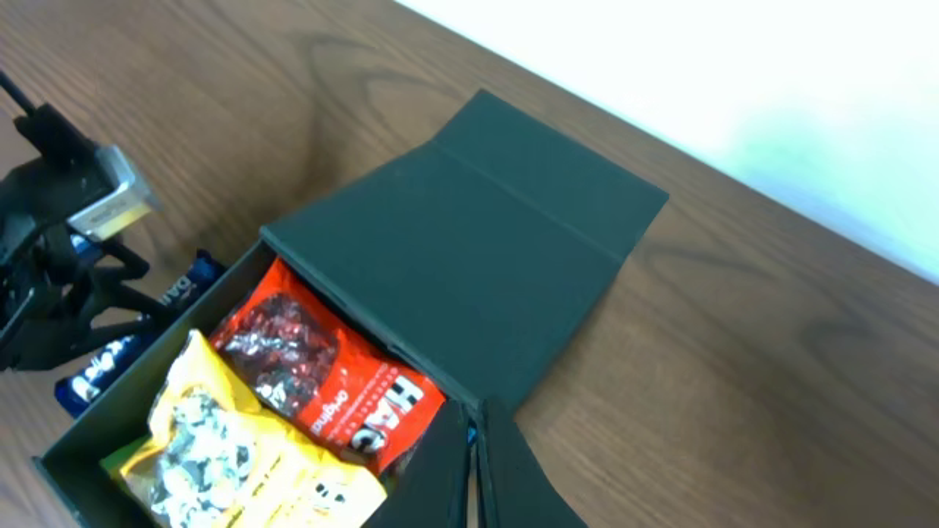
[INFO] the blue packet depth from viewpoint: 33.9 centimeters
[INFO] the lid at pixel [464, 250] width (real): 19.8 centimeters
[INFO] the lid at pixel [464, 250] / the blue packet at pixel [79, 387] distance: 29.4 centimeters
